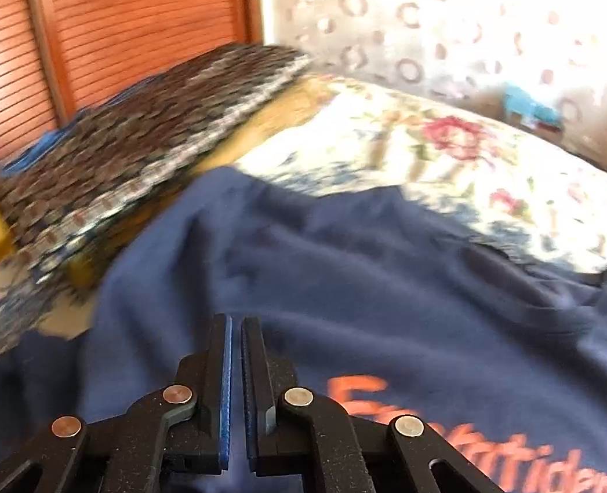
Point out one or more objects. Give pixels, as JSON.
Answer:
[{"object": "orange lettering", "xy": [504, 456]}]

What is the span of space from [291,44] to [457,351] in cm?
216.4

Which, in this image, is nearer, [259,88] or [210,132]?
[210,132]

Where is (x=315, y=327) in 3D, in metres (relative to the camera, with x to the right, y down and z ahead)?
(0.007, 0.042, 0.186)

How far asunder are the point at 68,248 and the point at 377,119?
40.67 inches

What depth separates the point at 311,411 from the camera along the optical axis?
0.07m

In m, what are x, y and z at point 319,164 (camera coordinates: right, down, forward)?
(0.016, -0.077, 0.332)

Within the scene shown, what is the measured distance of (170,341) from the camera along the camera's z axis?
0.544 ft

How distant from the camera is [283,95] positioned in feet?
0.96

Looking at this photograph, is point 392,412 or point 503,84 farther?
point 503,84

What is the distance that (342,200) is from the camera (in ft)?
0.86

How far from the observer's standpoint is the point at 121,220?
0.623ft

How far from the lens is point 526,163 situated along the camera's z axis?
0.91 metres

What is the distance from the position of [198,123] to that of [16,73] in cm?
63.1

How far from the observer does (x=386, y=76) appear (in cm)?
180.2

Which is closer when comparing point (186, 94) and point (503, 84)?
point (186, 94)

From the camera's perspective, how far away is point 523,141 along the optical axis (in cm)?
101.5

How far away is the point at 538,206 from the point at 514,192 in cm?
7.6
